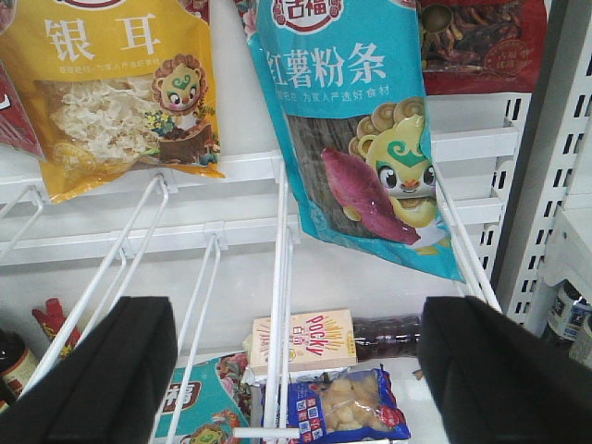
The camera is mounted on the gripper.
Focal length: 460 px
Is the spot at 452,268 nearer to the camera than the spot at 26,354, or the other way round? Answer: The nearer one is the spot at 452,268.
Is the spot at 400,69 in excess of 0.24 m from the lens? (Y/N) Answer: Y
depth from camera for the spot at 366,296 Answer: Roughly 0.699 m.
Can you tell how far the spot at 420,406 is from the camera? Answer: I'd estimate 0.647 m.
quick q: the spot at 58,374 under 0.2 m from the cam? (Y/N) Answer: Y
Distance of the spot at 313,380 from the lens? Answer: 0.665 m from the camera.
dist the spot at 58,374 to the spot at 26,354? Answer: The distance is about 0.717 m.
